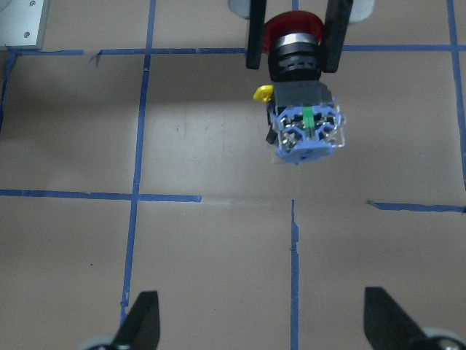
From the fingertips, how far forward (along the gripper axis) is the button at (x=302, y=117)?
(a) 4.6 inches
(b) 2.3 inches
a

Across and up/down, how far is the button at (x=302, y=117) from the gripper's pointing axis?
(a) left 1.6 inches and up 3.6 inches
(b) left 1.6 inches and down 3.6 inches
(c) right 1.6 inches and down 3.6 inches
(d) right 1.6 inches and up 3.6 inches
d

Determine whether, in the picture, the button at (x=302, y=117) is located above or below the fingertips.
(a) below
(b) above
b

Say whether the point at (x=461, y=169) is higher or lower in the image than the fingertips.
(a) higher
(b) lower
a

